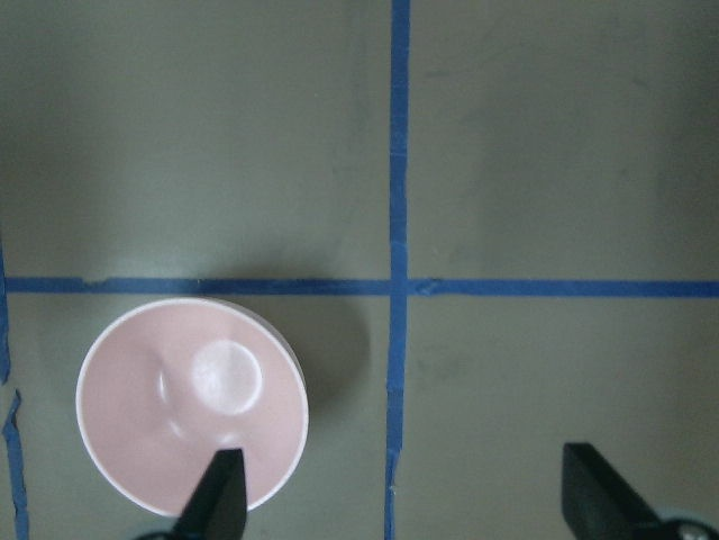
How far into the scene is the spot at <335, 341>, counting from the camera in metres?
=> 0.31
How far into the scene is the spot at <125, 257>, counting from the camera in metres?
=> 0.31
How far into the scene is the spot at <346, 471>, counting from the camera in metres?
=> 0.33
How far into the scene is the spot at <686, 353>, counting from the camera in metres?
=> 0.30
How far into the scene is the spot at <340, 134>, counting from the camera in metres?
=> 0.29
